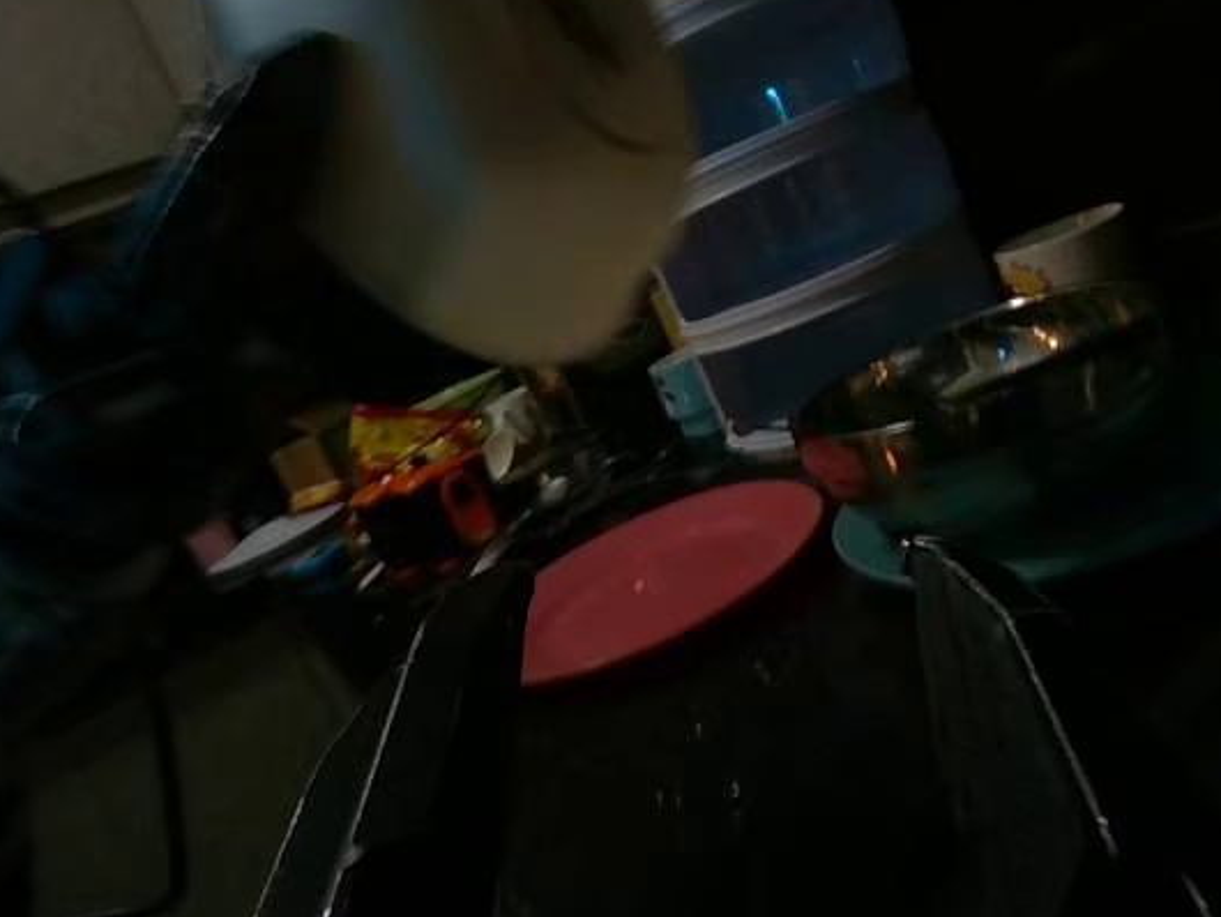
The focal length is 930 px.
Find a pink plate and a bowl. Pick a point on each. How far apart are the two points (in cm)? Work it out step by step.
Pink plate: at (664, 572), depth ~ 56.1 cm
Bowl: at (957, 436), depth ~ 36.0 cm
Gap in the image plane ~ 13.7 cm
Depth gap = 56.1 - 36.0 = 20.1 cm
Total distance = sqrt(gap in the image plane**2 + depth gap**2) = sqrt(13.7**2 + 20.1**2) = 24.3 cm
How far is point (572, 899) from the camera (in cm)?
31.8
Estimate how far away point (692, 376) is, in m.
0.838
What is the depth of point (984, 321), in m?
0.481
